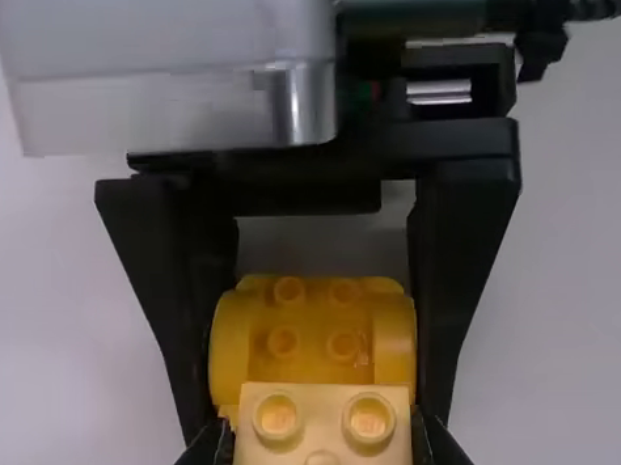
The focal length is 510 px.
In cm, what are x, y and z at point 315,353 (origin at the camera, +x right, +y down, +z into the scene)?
(0.1, 2.9, 12.2)

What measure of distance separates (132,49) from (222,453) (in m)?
0.062

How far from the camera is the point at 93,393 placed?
165 mm

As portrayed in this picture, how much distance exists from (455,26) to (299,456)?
7.4cm

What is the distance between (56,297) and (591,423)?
0.604 feet

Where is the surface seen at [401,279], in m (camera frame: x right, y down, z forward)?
(0.032, 0.017, 0.180)

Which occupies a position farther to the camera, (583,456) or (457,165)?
(583,456)

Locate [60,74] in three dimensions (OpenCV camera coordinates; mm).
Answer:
(-31, -19, 64)

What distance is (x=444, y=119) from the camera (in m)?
0.118

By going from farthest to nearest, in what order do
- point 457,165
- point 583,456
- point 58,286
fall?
point 58,286 → point 583,456 → point 457,165

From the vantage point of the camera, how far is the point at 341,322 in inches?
4.91

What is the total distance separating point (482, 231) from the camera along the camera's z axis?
0.109m

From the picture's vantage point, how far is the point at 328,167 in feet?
0.378

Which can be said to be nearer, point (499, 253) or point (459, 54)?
point (459, 54)

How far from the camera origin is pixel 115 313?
0.594 feet

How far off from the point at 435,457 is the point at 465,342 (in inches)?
3.81

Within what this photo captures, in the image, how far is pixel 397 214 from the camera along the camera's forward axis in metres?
0.194

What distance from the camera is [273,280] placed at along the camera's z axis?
0.438 feet

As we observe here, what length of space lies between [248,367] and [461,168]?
0.068 m

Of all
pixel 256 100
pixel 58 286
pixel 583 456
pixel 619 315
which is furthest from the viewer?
pixel 58 286

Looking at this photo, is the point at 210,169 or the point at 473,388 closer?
the point at 210,169

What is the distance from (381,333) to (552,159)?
0.408ft

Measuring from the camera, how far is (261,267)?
0.610 ft
